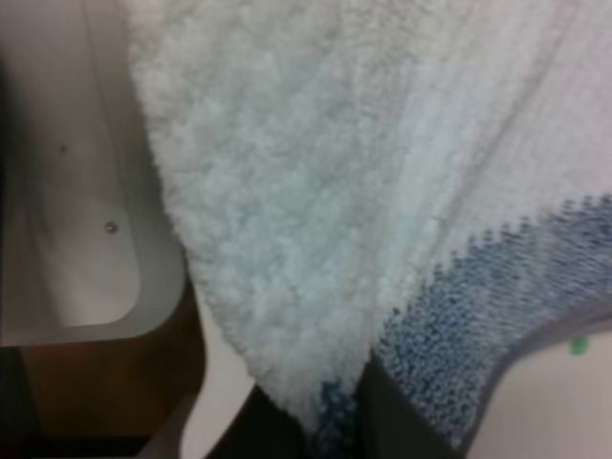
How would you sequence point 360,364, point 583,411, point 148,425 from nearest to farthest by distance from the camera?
1. point 360,364
2. point 583,411
3. point 148,425

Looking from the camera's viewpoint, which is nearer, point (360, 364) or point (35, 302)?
point (360, 364)

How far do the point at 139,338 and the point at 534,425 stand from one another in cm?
17.8

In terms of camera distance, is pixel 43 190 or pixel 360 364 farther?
pixel 43 190

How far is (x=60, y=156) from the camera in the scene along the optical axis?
0.849ft

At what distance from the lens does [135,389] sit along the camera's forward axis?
0.287 meters

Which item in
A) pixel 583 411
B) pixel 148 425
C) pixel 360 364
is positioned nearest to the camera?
pixel 360 364

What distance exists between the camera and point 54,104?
9.93 inches

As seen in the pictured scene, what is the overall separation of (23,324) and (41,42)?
13.5cm

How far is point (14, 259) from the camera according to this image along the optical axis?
28.0cm

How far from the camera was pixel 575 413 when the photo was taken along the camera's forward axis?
22.9 cm

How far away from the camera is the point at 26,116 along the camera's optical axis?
257 millimetres

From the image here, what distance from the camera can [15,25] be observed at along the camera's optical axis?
0.245m

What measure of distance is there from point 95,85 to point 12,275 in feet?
0.343

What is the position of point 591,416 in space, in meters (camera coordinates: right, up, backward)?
(0.111, -0.073, -0.230)

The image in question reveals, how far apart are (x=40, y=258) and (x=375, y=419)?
23.5 cm

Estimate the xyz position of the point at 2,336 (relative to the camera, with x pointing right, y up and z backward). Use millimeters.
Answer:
(-153, -52, -293)

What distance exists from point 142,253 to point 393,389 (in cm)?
19.3

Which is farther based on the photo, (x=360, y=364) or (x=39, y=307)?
(x=39, y=307)

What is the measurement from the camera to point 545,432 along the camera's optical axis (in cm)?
23.4

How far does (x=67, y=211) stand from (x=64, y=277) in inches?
1.30

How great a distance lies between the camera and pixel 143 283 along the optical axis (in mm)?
268

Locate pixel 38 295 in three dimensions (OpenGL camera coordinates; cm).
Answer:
(-13.0, -3.1, -28.3)
